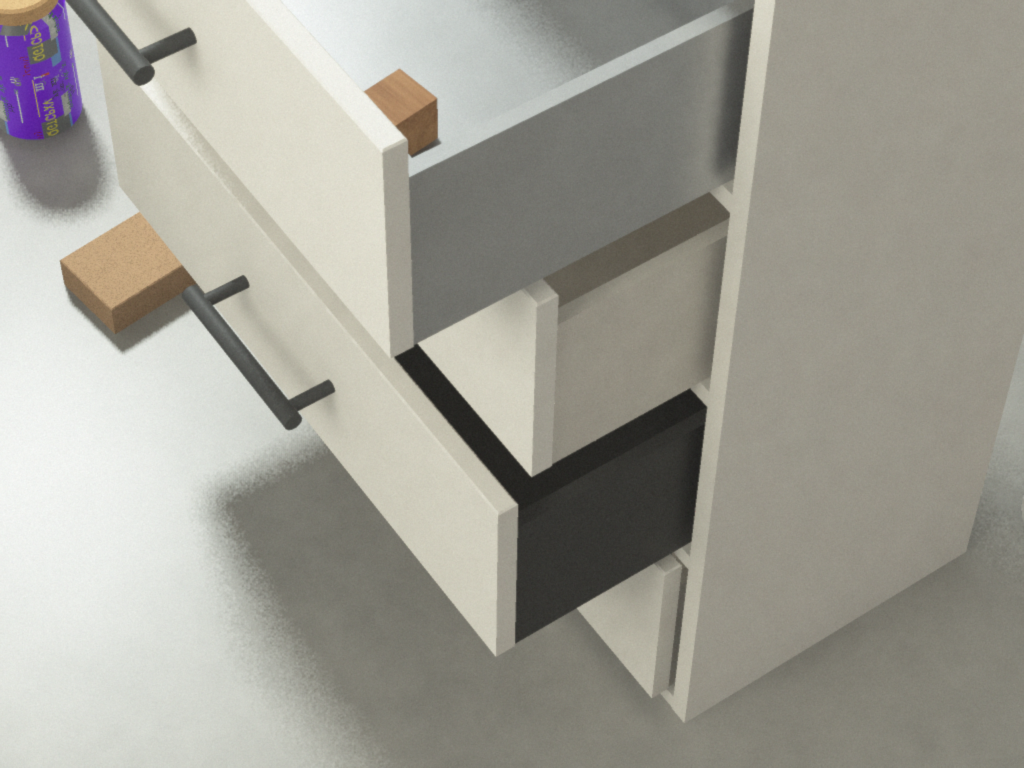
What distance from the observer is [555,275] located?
133.3 centimetres

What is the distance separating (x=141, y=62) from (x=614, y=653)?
558mm

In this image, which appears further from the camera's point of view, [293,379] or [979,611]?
[979,611]

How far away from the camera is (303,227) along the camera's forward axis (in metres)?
1.13

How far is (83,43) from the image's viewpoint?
1.87 meters

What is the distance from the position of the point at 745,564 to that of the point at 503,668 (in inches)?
7.66

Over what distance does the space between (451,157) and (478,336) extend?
0.20 m

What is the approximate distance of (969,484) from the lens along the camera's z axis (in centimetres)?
153.3

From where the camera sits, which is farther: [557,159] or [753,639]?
[753,639]

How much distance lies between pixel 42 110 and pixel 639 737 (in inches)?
24.45

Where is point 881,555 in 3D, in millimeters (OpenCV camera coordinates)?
(219, 102, 1528)

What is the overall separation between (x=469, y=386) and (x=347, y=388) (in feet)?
0.39

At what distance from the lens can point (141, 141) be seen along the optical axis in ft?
4.87

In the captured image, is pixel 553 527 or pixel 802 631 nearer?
pixel 553 527

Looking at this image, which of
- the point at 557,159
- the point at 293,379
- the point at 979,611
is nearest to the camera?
the point at 557,159

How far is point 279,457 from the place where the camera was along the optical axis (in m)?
1.64

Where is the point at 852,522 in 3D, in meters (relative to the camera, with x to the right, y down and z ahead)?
(0.194, 0.079, 1.470)

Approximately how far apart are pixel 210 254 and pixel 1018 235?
45.3cm

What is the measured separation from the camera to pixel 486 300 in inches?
44.46

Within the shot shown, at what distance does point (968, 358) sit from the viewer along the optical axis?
4.636 ft

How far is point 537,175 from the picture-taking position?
1088mm

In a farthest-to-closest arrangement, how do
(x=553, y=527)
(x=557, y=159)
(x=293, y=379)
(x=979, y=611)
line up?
(x=979, y=611) → (x=293, y=379) → (x=553, y=527) → (x=557, y=159)

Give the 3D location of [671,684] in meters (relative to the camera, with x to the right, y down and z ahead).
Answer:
(0.094, 0.178, 1.526)
